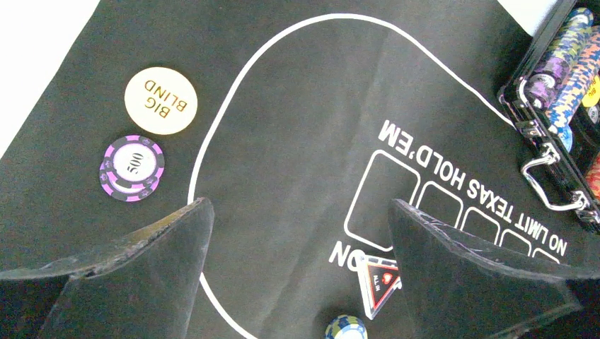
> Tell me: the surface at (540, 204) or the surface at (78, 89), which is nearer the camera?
It's the surface at (78, 89).
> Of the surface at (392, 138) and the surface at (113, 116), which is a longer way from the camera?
The surface at (392, 138) is deeper.
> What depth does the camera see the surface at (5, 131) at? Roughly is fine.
That's 195 millimeters.
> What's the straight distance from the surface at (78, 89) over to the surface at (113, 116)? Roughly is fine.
Around 27 millimeters.
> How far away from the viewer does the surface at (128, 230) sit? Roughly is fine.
Depth: 227 millimeters.
